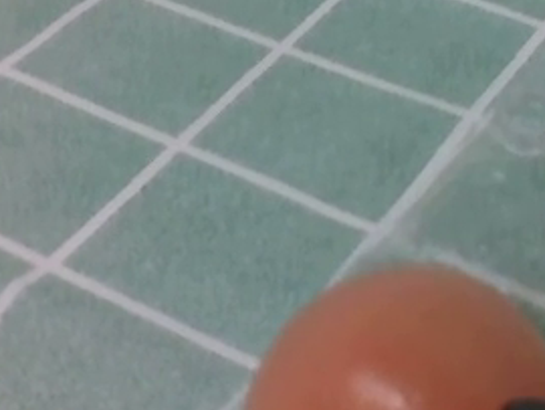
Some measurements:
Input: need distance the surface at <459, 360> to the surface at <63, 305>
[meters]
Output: About 0.090 meters.
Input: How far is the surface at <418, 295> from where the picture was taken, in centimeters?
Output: About 16.4 centimeters.
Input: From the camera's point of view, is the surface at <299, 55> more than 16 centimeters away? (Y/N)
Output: Y.
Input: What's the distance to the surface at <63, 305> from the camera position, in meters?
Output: About 0.220 meters.
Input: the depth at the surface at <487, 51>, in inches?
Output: About 10.6 inches.
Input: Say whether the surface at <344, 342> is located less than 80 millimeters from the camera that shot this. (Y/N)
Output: N.
